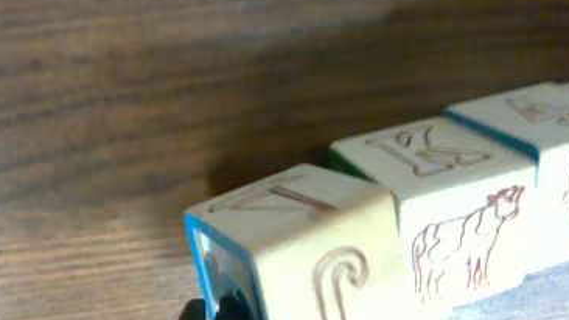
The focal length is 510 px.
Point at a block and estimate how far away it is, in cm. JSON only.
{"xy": [459, 180], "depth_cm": 9.4}
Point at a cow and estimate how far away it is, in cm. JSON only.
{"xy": [456, 243], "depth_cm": 9.7}
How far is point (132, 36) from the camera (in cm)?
9.9
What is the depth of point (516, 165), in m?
0.097
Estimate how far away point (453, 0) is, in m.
0.113
